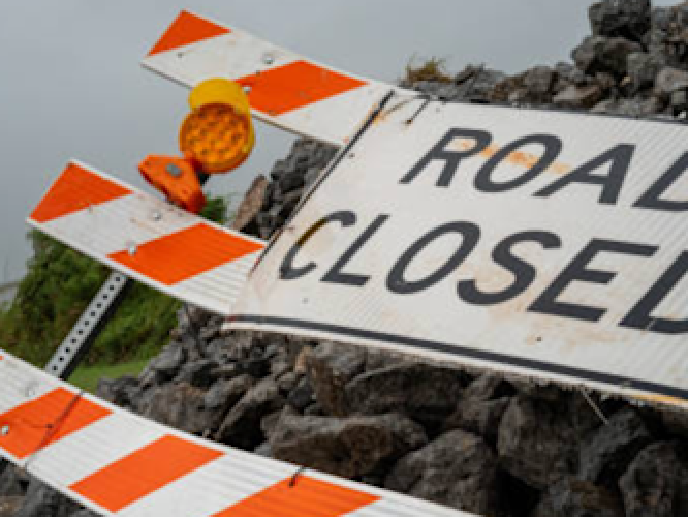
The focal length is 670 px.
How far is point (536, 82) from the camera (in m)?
4.281
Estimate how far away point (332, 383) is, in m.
3.113
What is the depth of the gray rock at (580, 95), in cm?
399.2
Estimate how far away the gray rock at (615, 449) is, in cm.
228.9
